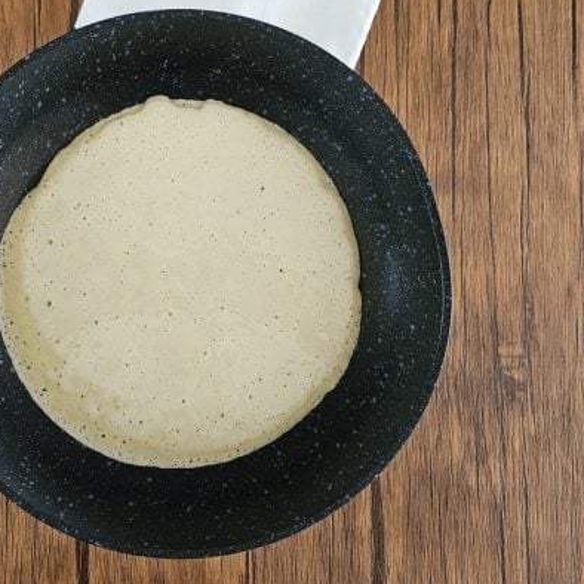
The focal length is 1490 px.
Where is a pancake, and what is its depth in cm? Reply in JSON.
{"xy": [180, 285], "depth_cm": 67.9}
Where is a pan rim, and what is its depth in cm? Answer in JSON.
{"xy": [178, 547], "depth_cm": 63.7}
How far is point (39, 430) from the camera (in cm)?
67.9
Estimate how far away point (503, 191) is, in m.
0.706
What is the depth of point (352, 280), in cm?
68.4
